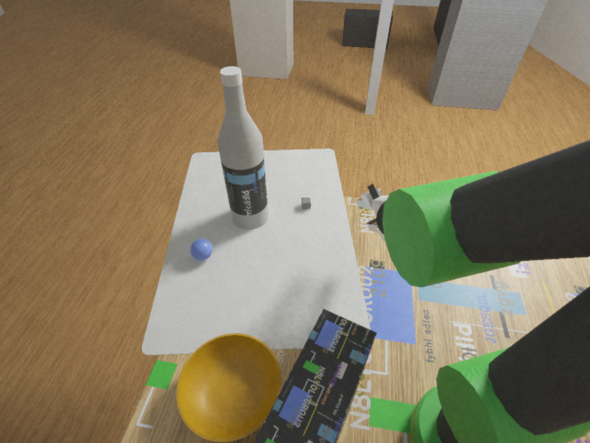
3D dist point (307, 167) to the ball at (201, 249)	34.1 cm
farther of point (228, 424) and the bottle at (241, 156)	The bottle at (241, 156)
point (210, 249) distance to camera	64.0 cm
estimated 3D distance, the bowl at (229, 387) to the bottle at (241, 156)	34.8 cm
